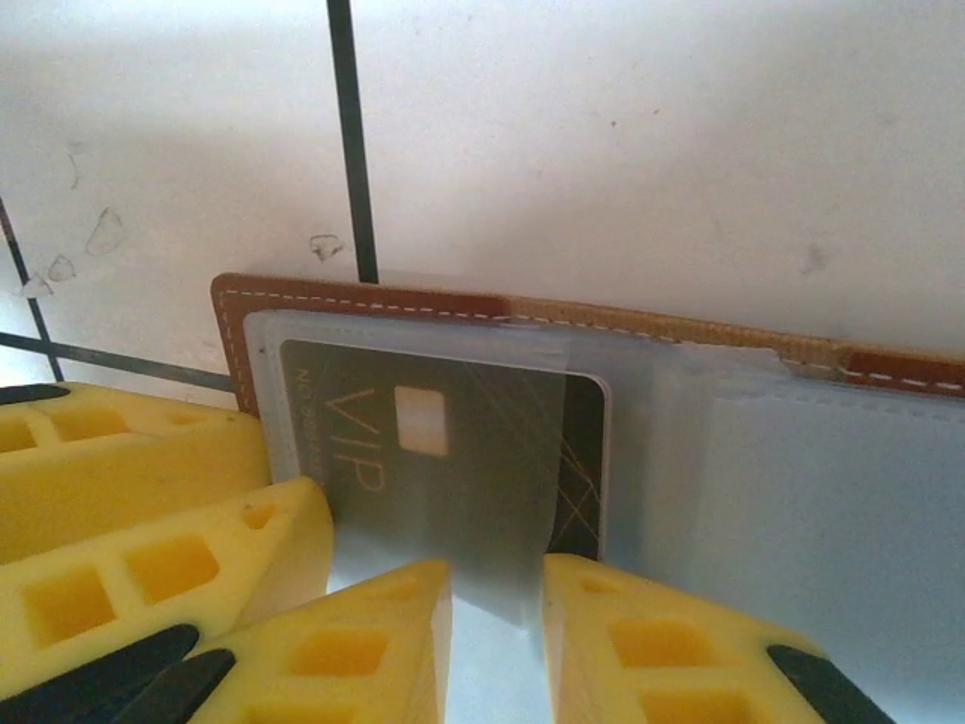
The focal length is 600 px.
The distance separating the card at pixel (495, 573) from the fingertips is 0.005 metres.
